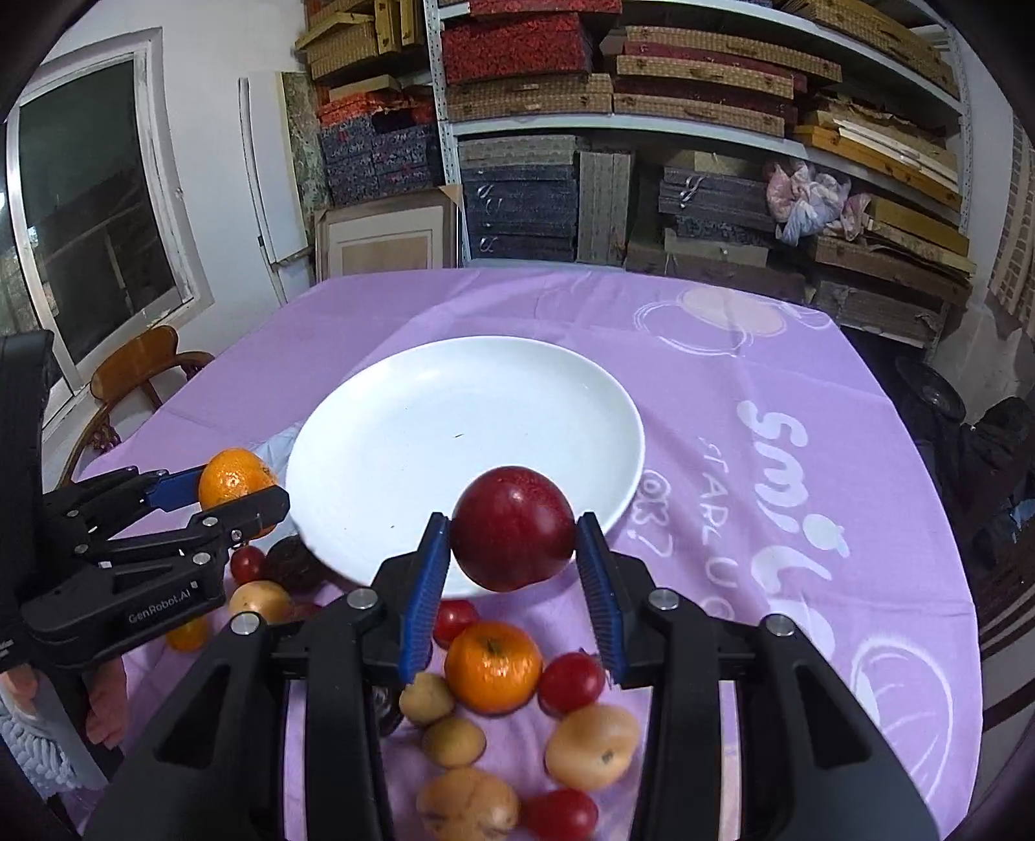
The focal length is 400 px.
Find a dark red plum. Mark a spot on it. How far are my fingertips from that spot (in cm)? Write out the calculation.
Where the fingertips would meet: pixel (514, 535), depth ≈ 12.9 cm
Dark red plum: pixel (513, 526), depth ≈ 11.0 cm
Ahead = object depth - fingertip depth = 11.0 - 12.9 = -1.9 cm
Right of the fingertips ≈ 0.0 cm
Down from the fingertips ≈ -0.8 cm
Straight-line distance = √(ahead² + right² + down²) = √((-1.9)² + 0.0² + (-0.8)²) = 2.1 cm
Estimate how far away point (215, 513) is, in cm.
12.8
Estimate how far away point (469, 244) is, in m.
1.350
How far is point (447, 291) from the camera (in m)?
0.579
